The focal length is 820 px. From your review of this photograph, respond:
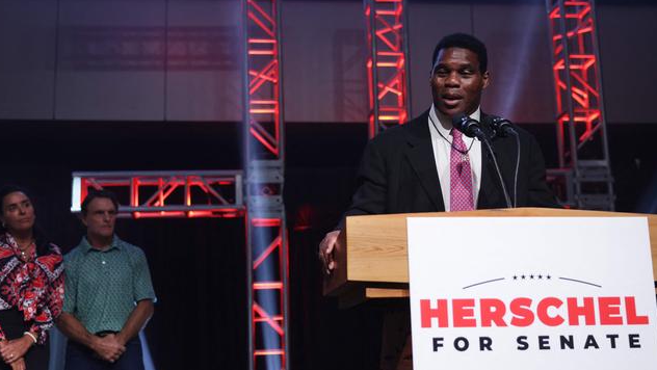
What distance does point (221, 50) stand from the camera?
6.76 meters

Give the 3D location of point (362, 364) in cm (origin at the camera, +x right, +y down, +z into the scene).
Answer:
(30, 159, 722)

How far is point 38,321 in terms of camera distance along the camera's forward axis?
10.4 feet

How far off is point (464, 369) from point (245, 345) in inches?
237

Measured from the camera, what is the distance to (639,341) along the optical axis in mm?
1400

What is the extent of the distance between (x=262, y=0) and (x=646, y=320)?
19.0ft

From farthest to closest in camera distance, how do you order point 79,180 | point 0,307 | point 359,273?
point 79,180 → point 0,307 → point 359,273

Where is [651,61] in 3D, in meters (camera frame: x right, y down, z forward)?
(2.80, -1.07, 7.10)

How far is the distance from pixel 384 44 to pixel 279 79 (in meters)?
1.60

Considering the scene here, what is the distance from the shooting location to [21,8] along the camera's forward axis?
656 centimetres

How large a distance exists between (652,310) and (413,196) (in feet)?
2.02

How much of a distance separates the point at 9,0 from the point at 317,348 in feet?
12.8

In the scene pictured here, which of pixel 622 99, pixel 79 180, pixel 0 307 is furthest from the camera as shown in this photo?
pixel 622 99

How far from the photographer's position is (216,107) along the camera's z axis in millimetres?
6676

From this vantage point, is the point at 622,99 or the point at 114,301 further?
the point at 622,99

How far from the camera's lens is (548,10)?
20.9 ft

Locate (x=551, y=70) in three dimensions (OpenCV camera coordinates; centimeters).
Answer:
(186, -96, 680)

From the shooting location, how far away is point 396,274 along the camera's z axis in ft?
4.62

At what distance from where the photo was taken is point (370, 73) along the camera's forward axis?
6142 mm

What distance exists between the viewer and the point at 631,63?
709cm

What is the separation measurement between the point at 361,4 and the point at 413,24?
47 centimetres

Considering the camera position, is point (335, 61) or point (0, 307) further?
point (335, 61)

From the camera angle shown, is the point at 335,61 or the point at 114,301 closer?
the point at 114,301
